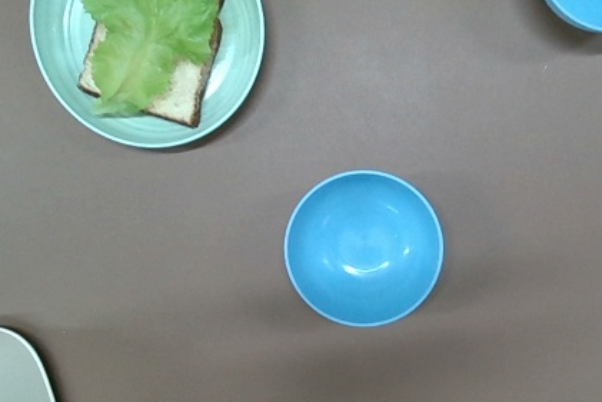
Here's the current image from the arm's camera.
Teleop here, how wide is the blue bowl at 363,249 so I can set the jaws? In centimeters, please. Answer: The width across the blue bowl at 363,249 works out to 13.3 cm.
